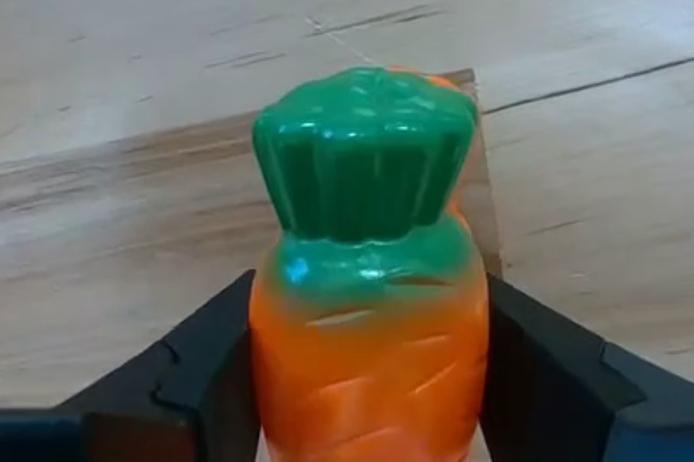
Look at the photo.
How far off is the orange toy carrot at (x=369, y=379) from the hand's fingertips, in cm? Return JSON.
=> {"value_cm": 3.4}
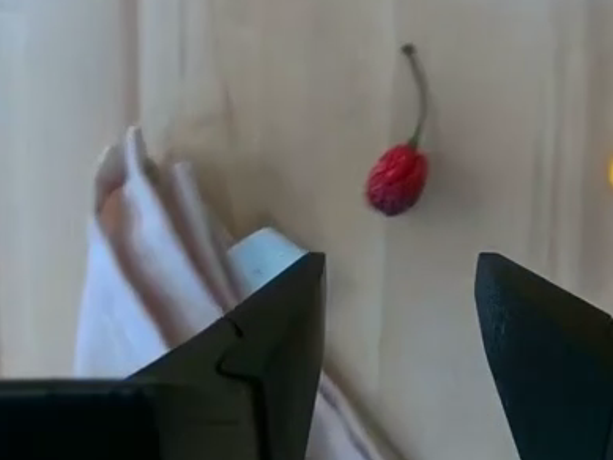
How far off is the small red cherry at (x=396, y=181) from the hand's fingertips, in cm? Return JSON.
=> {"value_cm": 5.2}
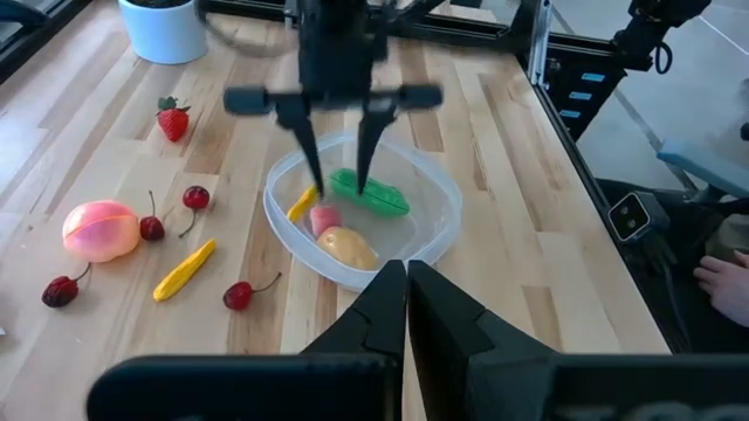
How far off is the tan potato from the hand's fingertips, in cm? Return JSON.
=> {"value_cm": 24.2}
